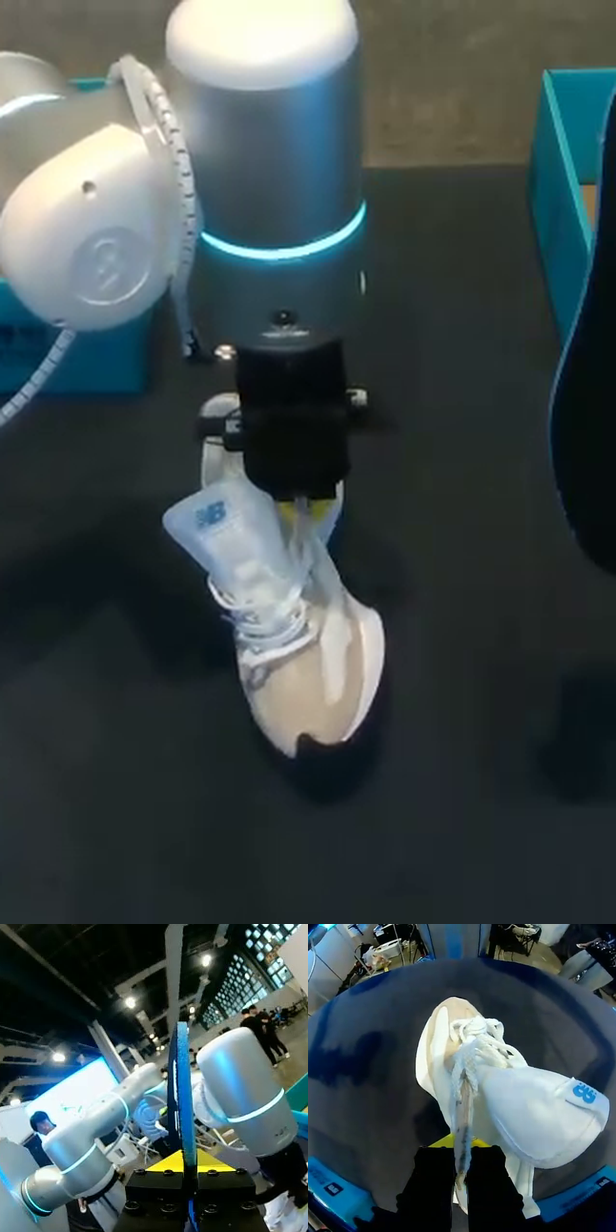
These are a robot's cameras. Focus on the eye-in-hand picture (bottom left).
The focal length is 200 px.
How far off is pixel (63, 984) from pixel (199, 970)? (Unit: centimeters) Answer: Best guess: 467.8 centimeters.
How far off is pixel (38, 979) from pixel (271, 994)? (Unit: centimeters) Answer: Best guess: 732.6 centimeters.
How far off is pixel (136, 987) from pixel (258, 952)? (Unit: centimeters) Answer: Best guess: 452.1 centimeters.
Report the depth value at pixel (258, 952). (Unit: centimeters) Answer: Somewhere near 540.0 centimeters.
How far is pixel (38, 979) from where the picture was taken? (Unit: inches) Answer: Its depth is about 155.2 inches.
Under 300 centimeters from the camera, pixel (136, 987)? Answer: No
